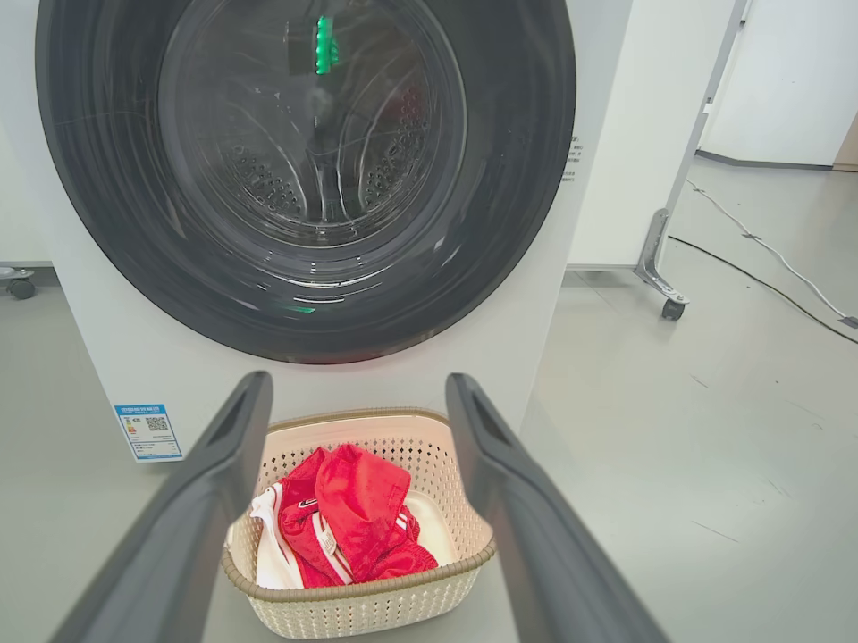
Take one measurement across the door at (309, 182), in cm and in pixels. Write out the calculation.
True span: about 45.6 cm
Edge pixels: (62, 182), (554, 182)
Span in the image = 554 - 62 = 492 px
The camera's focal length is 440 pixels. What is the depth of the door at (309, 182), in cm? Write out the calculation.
Distance = focal length * true span / span in the image = 440 * 45.6 / 492 = 40.8 cm
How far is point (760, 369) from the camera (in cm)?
90.1
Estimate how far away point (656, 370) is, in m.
0.894
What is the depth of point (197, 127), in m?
0.426
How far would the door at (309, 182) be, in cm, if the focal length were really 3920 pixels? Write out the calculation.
Distance = focal length * true span / span in the image = 3920 * 45.6 / 492 = 363.3 cm
